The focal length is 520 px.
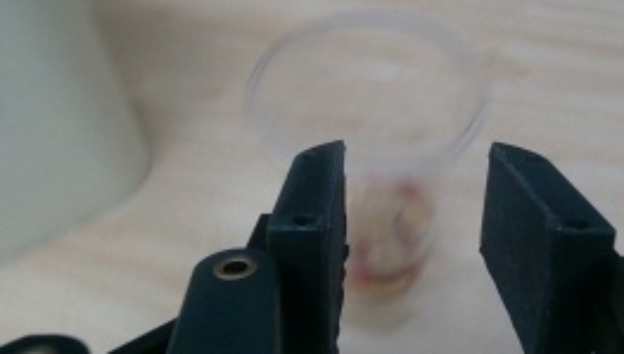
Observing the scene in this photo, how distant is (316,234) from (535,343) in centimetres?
3.9

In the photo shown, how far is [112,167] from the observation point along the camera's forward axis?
0.24 m

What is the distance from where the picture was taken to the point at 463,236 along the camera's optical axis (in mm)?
222

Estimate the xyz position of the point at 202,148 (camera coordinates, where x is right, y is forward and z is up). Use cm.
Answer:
(-5.5, 27.2, 1.5)

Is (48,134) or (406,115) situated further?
(406,115)

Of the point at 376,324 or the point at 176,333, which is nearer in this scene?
the point at 176,333

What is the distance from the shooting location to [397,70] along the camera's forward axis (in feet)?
0.97

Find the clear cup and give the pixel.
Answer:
(373,134)

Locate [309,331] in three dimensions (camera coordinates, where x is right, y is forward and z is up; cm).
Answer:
(0.0, 7.8, -2.3)

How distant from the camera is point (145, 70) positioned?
31.6cm

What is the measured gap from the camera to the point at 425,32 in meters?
0.32

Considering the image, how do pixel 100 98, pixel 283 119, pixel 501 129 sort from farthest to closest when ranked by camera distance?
pixel 283 119
pixel 501 129
pixel 100 98

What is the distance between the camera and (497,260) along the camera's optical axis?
0.311 feet

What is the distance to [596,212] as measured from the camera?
7.3cm

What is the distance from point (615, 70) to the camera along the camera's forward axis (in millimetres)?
277

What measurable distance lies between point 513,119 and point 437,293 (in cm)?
10.9

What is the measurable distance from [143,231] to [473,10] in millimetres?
239

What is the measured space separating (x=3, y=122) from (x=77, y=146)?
0.03 metres
